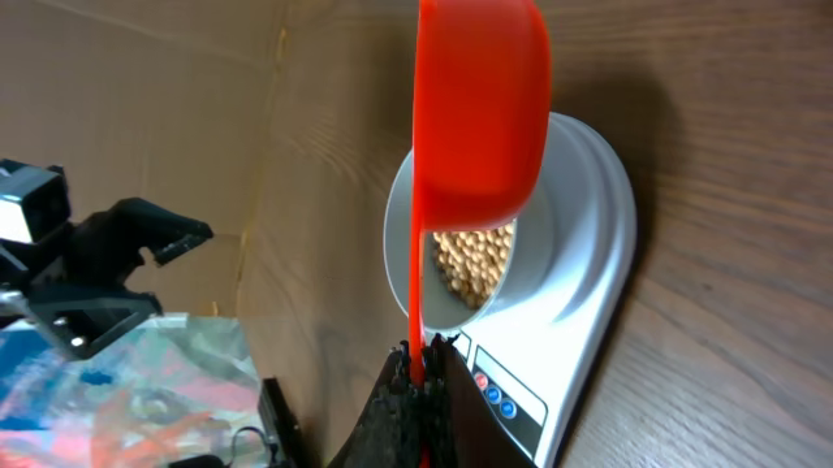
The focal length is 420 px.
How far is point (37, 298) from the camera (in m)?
0.289
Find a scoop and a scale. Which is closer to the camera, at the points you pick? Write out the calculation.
Scoop: pixel (482, 82), depth ≈ 8.8 cm
Scale: pixel (527, 346), depth ≈ 26.2 cm
Comparison: 8.8 < 26.2
Closer: scoop
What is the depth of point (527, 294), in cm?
23.4
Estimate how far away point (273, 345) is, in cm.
75.7
